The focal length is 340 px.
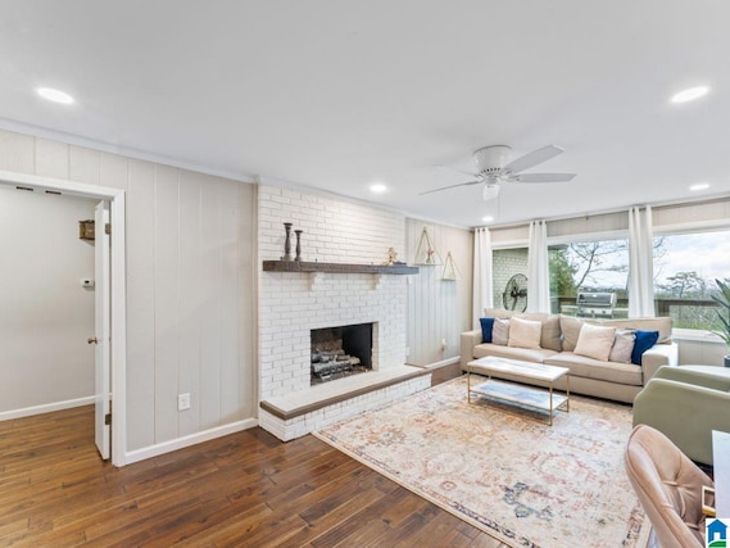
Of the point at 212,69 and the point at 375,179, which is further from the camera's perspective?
the point at 375,179

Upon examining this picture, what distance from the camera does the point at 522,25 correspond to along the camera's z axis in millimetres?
1350

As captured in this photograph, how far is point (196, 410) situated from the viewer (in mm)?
3001

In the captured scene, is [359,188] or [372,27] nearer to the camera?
[372,27]

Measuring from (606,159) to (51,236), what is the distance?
549 centimetres

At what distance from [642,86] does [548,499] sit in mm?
2455

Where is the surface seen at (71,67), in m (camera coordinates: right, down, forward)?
(-1.40, -0.98, 1.67)

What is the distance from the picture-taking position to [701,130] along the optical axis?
7.48ft

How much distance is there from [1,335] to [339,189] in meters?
3.66

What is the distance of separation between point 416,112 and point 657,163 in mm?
2387

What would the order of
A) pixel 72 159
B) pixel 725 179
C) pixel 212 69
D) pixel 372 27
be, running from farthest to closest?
pixel 725 179
pixel 72 159
pixel 212 69
pixel 372 27

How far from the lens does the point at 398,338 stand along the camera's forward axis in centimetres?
463

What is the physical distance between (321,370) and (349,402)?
631 millimetres

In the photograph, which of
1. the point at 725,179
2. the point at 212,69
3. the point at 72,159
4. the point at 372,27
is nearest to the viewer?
the point at 372,27

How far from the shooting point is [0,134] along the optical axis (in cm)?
222

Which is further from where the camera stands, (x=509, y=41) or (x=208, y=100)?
(x=208, y=100)

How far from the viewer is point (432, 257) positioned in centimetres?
542

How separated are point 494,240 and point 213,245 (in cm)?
478

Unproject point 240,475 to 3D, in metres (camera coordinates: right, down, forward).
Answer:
(-0.89, 1.44, 2.48)

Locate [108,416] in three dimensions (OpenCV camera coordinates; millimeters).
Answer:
(-1952, 1086, 2663)

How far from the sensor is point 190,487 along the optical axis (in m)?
2.35

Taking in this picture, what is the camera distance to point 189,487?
2347 millimetres

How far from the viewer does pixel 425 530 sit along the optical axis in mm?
1914
